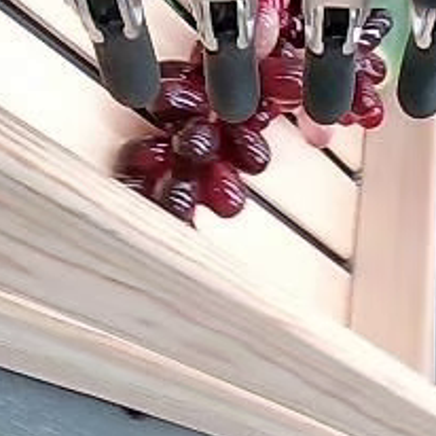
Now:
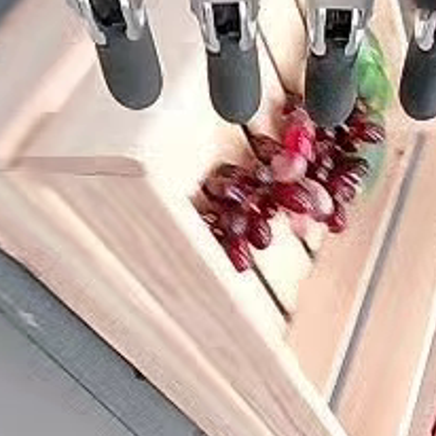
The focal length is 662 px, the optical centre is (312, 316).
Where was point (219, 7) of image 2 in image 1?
on the gripper
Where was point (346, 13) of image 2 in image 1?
on the gripper
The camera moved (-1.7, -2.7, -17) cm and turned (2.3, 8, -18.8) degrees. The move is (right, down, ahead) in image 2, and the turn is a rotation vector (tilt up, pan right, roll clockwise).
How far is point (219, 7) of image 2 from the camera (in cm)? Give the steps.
In image 1: it moves with the camera, so can't triangulate
Depth by eye ~ 15.3 cm
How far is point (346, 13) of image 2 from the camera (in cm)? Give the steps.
In image 1: it moves with the camera, so can't triangulate
Depth by eye ~ 15.4 cm
